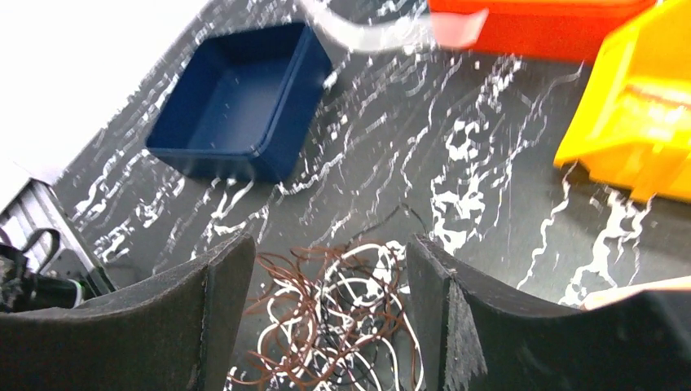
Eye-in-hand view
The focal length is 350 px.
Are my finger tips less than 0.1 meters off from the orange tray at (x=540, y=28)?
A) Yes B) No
B

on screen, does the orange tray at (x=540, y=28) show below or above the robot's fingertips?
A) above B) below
A

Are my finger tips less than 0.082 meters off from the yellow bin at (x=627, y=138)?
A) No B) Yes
A

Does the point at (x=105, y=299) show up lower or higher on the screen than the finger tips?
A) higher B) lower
B

